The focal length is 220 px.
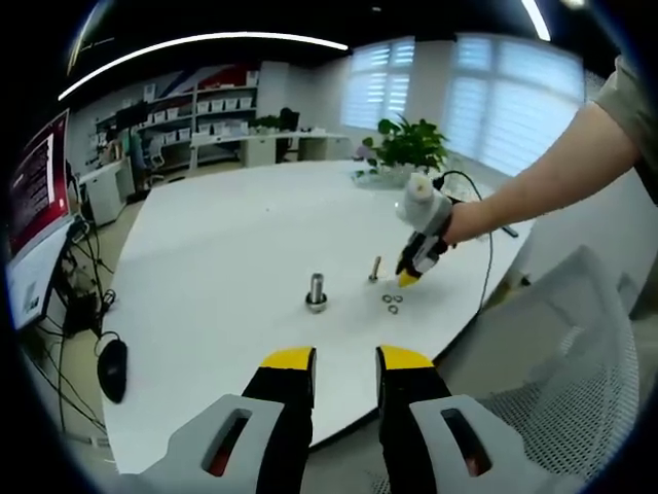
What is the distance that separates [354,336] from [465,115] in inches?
108.31

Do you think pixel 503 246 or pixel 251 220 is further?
pixel 503 246

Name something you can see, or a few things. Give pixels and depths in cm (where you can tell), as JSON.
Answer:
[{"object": "black cable", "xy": [490, 253]}, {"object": "grey mesh chair", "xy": [576, 340]}, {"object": "larger stud", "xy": [316, 291], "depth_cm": 33.2}, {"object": "smaller stud", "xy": [374, 270], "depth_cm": 41.4}, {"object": "monitor", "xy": [36, 197]}, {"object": "potted plant", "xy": [406, 144], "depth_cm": 86.1}]

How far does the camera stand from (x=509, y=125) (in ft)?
4.969

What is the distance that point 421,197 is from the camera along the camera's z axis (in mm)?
271

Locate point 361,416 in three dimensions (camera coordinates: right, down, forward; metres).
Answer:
(0.022, 0.205, 0.214)

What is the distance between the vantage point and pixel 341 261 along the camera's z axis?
471 millimetres

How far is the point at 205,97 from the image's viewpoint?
10.903ft

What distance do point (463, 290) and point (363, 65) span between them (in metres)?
4.337

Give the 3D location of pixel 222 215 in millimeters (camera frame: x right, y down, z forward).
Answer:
(-370, -108, 585)

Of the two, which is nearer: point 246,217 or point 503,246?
point 246,217

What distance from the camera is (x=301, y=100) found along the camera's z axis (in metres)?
4.483

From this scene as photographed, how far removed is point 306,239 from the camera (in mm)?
528

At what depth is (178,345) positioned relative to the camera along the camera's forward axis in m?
0.242

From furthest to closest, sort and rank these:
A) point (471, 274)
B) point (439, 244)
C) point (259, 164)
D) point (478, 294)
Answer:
point (259, 164) → point (471, 274) → point (478, 294) → point (439, 244)

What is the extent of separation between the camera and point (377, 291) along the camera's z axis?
40.7 cm

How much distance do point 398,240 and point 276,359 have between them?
529 mm

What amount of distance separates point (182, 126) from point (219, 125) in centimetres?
95.7
